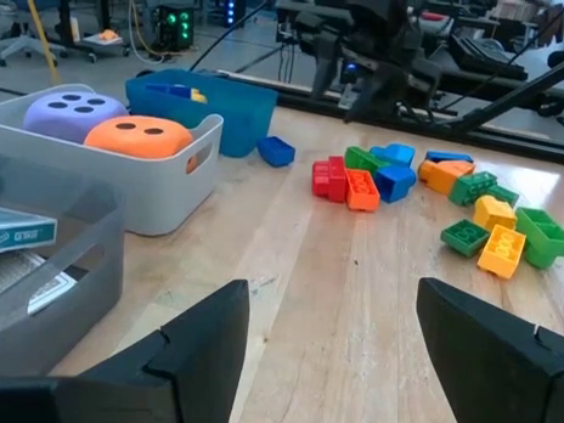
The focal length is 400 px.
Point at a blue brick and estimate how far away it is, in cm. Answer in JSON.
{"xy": [395, 176], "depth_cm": 47.8}
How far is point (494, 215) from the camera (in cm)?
43.0
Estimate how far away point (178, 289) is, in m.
0.323
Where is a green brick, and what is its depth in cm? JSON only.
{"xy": [463, 236], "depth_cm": 41.0}
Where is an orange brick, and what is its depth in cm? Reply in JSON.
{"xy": [501, 255], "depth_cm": 38.3}
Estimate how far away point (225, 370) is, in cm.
8.2
